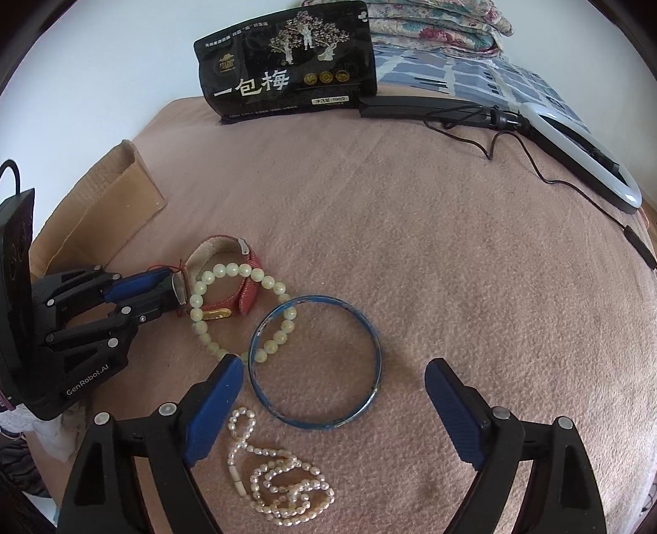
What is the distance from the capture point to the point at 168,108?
438 mm

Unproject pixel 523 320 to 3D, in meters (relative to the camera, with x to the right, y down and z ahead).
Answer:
(0.118, 0.030, 0.120)

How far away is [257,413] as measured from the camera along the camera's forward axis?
0.114 m

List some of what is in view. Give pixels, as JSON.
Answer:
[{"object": "blue bangle", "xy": [315, 362]}, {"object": "bead bracelet", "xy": [242, 305]}, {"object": "ring light", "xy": [581, 150]}, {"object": "pearl strand", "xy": [275, 473]}]

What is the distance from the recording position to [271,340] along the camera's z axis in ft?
0.436

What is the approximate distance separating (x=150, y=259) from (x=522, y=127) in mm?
455

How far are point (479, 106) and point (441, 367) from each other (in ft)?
1.008

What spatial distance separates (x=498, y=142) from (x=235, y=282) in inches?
12.06

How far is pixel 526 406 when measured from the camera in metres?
0.093

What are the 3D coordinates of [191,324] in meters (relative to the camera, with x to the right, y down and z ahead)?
(-0.089, 0.036, 0.148)

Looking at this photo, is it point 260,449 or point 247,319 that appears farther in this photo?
point 247,319

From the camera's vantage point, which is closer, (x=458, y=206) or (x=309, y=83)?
(x=458, y=206)

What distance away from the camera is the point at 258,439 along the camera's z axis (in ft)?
0.350

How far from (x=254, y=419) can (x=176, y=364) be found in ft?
0.210

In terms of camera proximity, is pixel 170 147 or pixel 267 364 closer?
pixel 267 364

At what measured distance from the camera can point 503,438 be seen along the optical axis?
50mm

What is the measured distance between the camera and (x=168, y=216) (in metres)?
0.217

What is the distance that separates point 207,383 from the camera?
0.082 m
